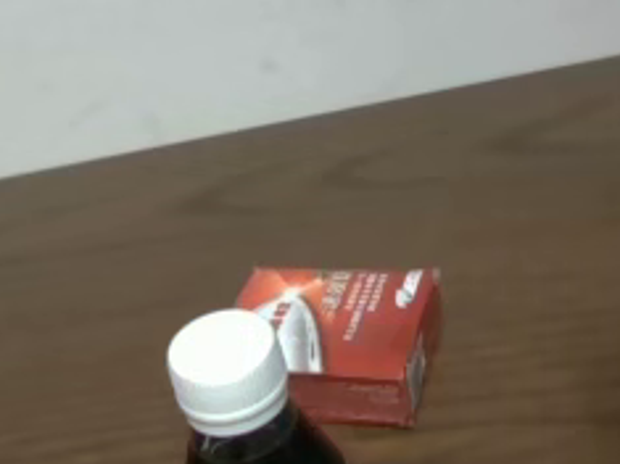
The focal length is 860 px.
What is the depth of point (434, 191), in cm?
49.7
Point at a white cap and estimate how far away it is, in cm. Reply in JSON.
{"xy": [225, 351], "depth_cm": 22.2}
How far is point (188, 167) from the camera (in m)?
0.573
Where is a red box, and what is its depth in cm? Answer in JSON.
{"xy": [354, 317], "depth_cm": 35.0}
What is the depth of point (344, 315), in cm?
35.2
